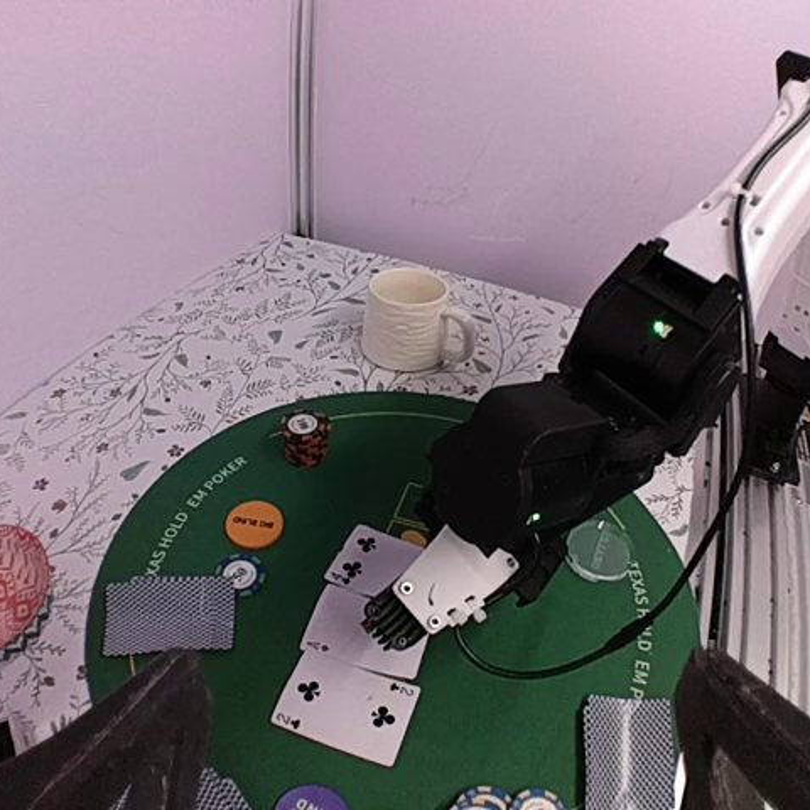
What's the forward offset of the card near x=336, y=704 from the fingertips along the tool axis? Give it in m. 0.154 metres
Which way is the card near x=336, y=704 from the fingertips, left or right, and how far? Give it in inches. Left by 2.7 inches
